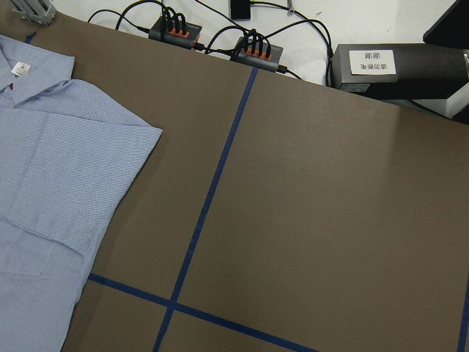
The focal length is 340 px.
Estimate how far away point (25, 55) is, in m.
0.589
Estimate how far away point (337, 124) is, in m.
0.550
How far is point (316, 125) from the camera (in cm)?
55.0
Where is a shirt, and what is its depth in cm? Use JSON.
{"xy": [74, 149], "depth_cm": 54.6}
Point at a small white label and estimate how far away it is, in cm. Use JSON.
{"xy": [365, 61], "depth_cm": 61.4}
